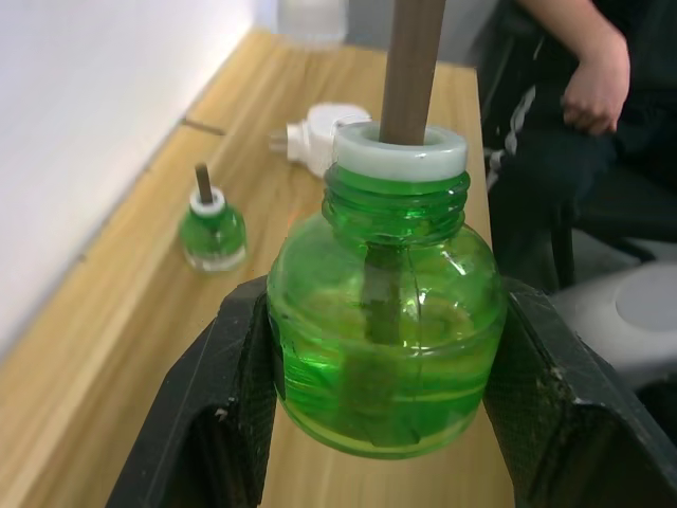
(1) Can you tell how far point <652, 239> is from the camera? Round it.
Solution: 80 cm.
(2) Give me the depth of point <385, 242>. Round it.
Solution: 7 cm.
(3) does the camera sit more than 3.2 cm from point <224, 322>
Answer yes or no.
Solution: Yes.
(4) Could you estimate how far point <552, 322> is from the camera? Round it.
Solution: 7 cm.
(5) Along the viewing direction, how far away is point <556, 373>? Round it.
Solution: 6 cm.
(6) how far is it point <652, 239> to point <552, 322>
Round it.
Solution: 93 cm.
